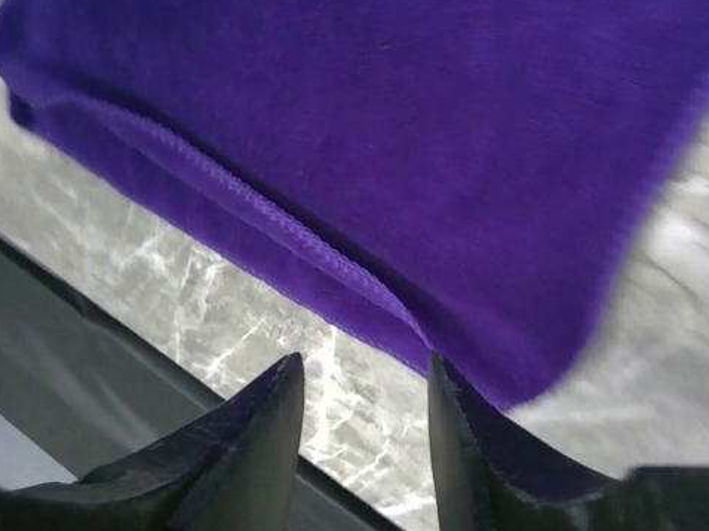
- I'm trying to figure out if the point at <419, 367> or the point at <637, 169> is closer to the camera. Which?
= point at <637, 169>
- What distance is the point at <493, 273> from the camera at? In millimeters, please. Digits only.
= 206
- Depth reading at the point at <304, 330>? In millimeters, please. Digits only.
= 262
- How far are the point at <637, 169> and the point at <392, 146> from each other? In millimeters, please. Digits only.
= 83
